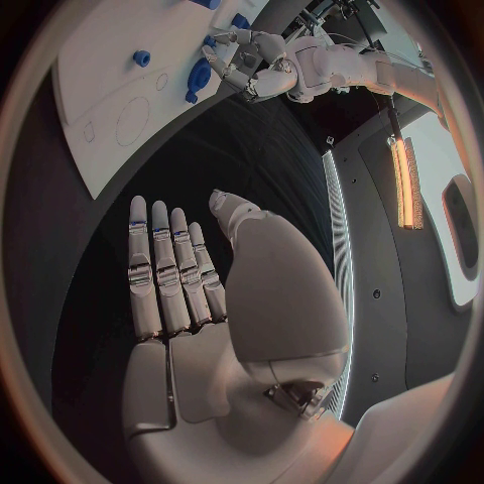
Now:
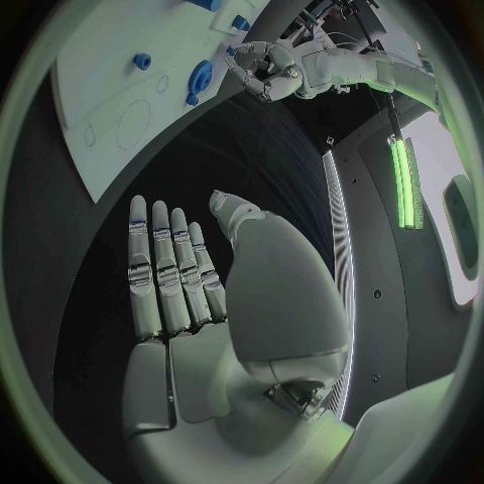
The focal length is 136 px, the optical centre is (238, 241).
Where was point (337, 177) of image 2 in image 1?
[337, 178]
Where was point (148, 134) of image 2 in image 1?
[147, 131]
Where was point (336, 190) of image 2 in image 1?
[336, 191]
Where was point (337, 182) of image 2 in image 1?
[337, 183]
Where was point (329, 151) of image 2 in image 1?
[329, 151]
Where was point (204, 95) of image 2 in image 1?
[203, 93]
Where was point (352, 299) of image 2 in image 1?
[351, 299]
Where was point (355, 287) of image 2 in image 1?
[354, 287]
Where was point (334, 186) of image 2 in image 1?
[334, 187]
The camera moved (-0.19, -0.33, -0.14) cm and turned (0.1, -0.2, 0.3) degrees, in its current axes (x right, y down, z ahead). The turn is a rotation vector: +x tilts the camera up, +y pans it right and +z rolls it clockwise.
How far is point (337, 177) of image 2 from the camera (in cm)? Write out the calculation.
In image 1: (337, 178)
Lens distortion: too large to triangulate
Estimated depth ≈ 205.0 cm
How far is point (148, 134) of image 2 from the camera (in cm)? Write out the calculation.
In image 1: (147, 131)
Lens distortion: too large to triangulate
Estimated depth ≈ 18.0 cm
